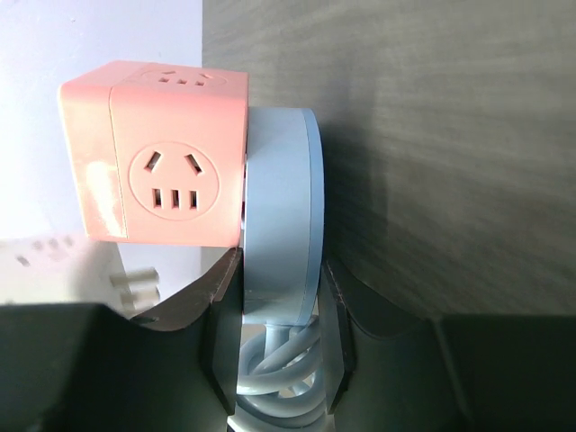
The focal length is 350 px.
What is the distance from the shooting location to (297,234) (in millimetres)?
121

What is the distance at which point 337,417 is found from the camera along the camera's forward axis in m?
0.097

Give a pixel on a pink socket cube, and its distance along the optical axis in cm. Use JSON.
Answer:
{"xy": [157, 153], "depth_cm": 11.7}

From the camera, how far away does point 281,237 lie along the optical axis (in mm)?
121

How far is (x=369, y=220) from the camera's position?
0.468ft

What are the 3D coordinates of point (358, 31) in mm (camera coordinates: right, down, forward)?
(28, -75, 143)

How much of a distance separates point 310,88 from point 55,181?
0.478 metres

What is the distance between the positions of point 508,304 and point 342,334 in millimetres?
44

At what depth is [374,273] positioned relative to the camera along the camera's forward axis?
0.141 m

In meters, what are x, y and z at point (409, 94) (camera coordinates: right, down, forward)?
(0.040, -0.041, 0.118)

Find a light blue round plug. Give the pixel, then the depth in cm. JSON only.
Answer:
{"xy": [281, 207], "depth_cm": 12.0}

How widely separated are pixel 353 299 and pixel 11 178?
1.879ft

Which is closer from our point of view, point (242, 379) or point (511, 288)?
point (511, 288)

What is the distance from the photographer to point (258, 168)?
0.121 m

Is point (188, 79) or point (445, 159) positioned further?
point (188, 79)

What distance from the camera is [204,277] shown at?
0.106 m

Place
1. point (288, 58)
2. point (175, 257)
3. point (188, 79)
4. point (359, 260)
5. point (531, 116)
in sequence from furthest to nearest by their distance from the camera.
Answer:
point (175, 257) → point (288, 58) → point (359, 260) → point (188, 79) → point (531, 116)

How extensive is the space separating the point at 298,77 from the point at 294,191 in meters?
0.104

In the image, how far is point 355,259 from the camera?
0.503 ft
